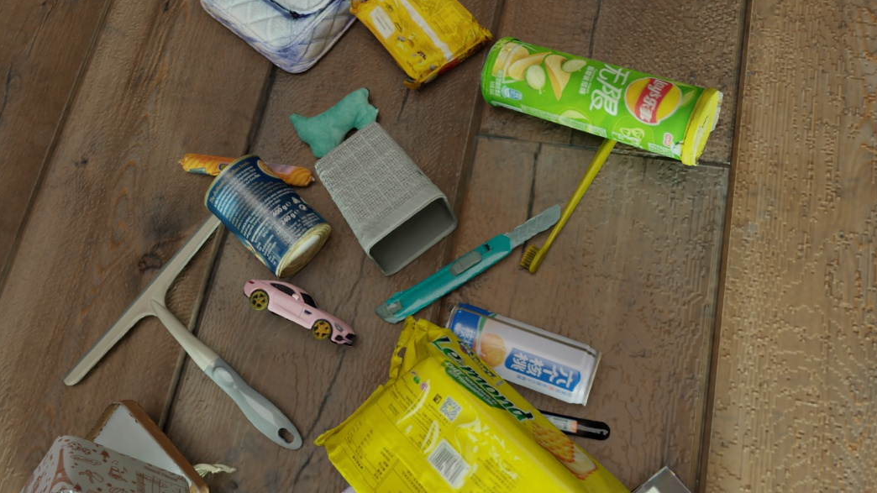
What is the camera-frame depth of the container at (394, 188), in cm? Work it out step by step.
Edges: (345, 139), (427, 250)
True span parallel to the image plane ~ 13.6 cm
Span in the image = sqrt((427 - 345)**2 + (250 - 139)**2) = 138 px
Focal length ~ 770 px
Depth = focal length * true span / span in the image = 770 * 13.6 / 138 = 75.9 cm
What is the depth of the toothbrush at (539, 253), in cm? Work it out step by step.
Edges: (607, 139), (525, 270)
True span parallel to the image plane ~ 15.1 cm
Span in the image = sqrt((607 - 525)**2 + (270 - 139)**2) = 155 px
Depth = focal length * true span / span in the image = 770 * 15.1 / 155 = 75.0 cm
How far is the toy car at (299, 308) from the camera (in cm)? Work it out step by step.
Edges: (244, 283), (356, 336)
True span parallel to the image plane ~ 12.0 cm
Span in the image = sqrt((356 - 244)**2 + (336 - 283)**2) = 124 px
Depth = focal length * true span / span in the image = 770 * 12.0 / 124 = 74.5 cm
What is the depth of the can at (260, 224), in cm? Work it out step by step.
Edges: (220, 171), (311, 259)
True span parallel to the image plane ~ 12.7 cm
Span in the image = sqrt((311 - 220)**2 + (259 - 171)**2) = 127 px
Depth = focal length * true span / span in the image = 770 * 12.7 / 127 = 77.0 cm
